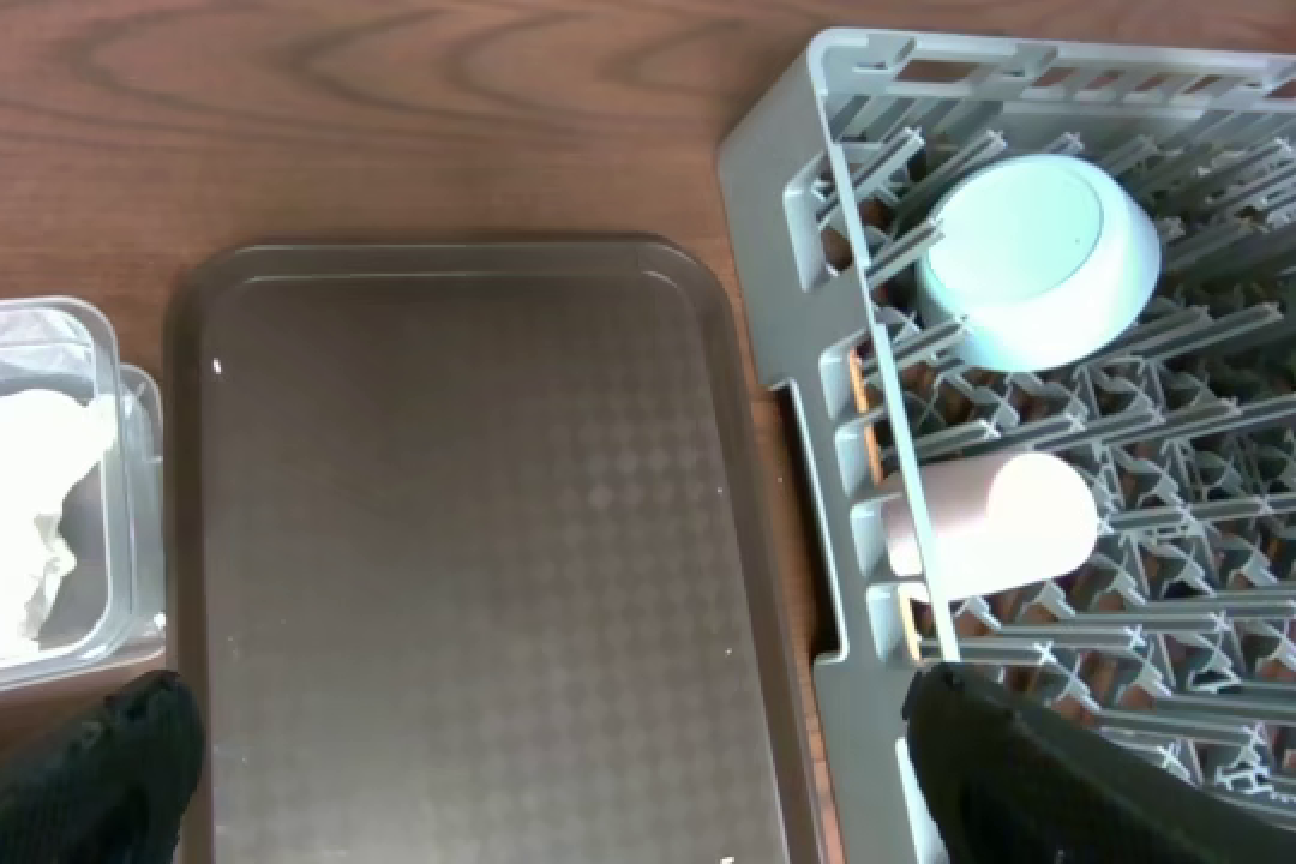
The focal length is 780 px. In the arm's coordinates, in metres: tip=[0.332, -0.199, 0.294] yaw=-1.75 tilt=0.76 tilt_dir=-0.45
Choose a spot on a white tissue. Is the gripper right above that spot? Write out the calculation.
White tissue: at (6, 452)
Spot straight below the gripper: (392, 660)
Error right in the image ≈ -0.169 m
Error up in the image ≈ 0.083 m
Image right, in the arm's axes = (cos(yaw), sin(yaw)) = (cos(-1.75), sin(-1.75)) = (-0.178, -0.984)
Image up, in the arm's axes = (-sin(yaw), cos(yaw)) = (0.984, -0.178)
Move = error right × image right + error up × image up = -0.169 × (-0.178, -0.984) + 0.083 × (0.984, -0.178) = (0.112, 0.152) m
Goal = tip + move = (0.332, -0.199) + (0.112, 0.152) = (0.444, -0.047) m
Distance to move = √(0.112² + 0.152²) = 0.189 m
Lined up (within 0.02 m)? 0.189 ≥ 0.02, so no
